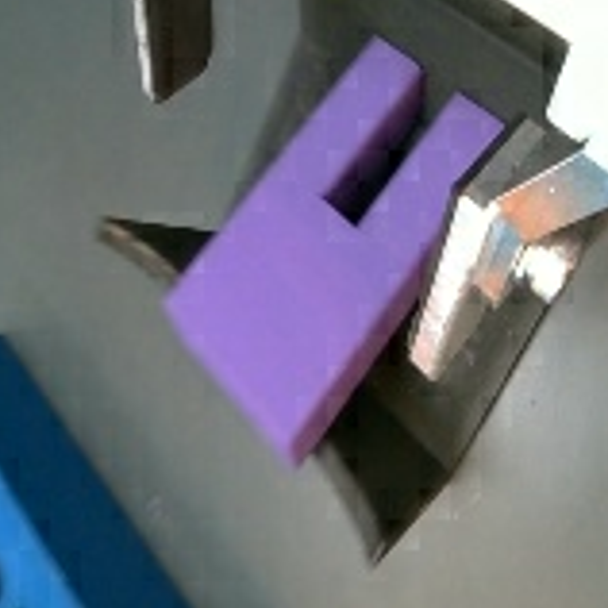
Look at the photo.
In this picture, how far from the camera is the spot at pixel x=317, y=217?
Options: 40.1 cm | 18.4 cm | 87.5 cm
18.4 cm
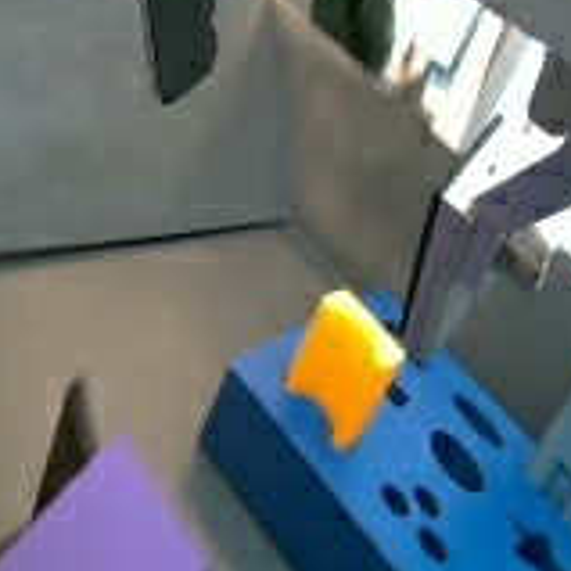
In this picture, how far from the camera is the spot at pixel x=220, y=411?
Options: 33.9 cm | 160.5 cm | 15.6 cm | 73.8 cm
33.9 cm
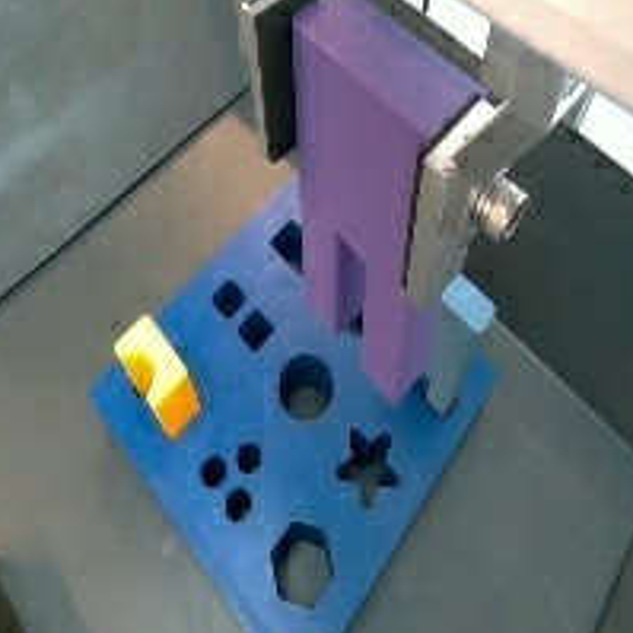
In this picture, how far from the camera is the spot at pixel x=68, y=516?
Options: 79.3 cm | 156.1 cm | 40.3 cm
40.3 cm
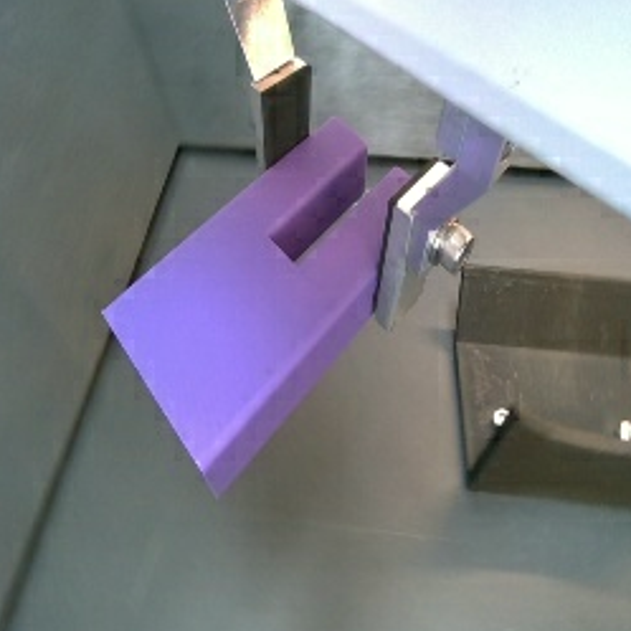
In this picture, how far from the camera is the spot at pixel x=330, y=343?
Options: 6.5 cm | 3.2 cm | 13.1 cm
13.1 cm
